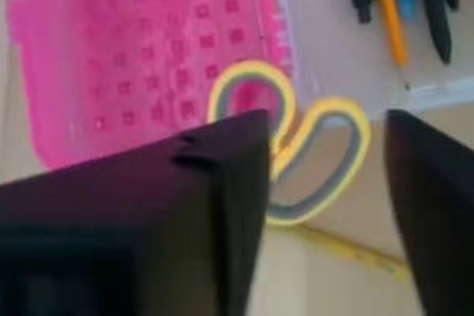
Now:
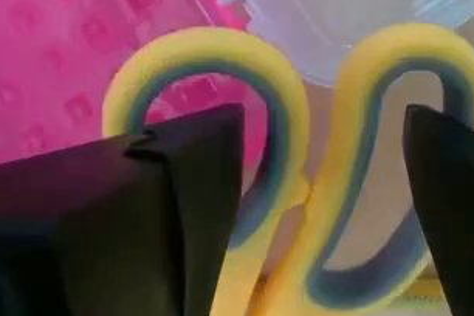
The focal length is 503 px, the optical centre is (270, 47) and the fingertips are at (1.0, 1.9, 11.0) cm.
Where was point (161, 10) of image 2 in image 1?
[246, 47]
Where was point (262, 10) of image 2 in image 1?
[296, 73]
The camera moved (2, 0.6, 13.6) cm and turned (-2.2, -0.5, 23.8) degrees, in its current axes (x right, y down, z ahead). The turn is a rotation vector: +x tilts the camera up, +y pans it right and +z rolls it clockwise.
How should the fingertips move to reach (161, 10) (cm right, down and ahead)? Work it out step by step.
In image 1: (246, 47)
Lens distortion: small
With the camera's turn undone = (246, 47) rotated by (2.2, 0.5, -23.8) degrees = (248, 37)
Disparity in x = 248 - 161 = 87 px
Pixels from centre = 248 - 270 = -22 px
Depth = (focal length * move right - pixels from centre * move ahead) / disparity = (503 * 2 - (-22) * 13.6) / 87 = (1006 - (-299.2)) / 87 = 1305.2 / 87 = 15.0 cm
Right of the camera = (x - centre x) * depth / focal length = (161 - 270) * 15.0 / 503 = -3.3 cm
Down from the camera = (y - centre y) * depth / focal length = (10 - 47) * 15.0 / 503 = -1.1 cm
From the fingertips = (right, down, depth) - fingertips = (-3.3, -1.1, 15.0) - (1.0, 1.9, 11.0) = (-4.3, -3.0, 4.0) cm
Would the fingertips close on that exact spot? no
